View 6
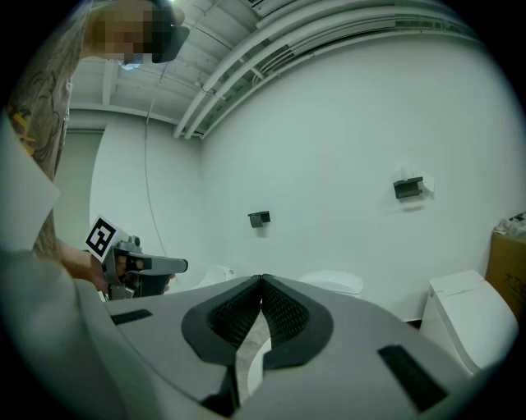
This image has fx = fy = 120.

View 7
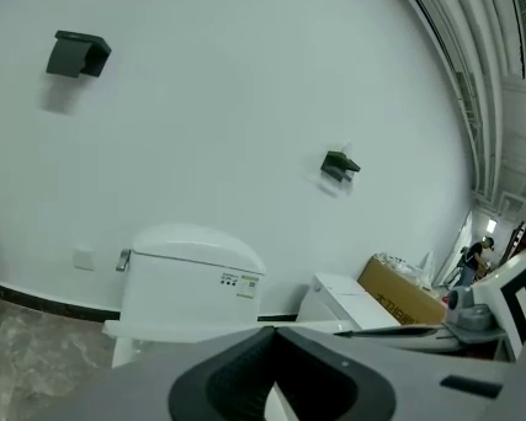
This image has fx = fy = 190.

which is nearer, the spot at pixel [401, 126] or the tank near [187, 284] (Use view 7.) The tank near [187, 284].
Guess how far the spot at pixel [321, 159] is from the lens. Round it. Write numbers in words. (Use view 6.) Three feet.
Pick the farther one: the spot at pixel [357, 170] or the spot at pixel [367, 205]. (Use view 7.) The spot at pixel [367, 205].
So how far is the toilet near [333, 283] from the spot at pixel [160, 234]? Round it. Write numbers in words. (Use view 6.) Six feet.
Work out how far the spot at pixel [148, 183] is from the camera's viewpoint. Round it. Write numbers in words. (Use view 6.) Four feet.
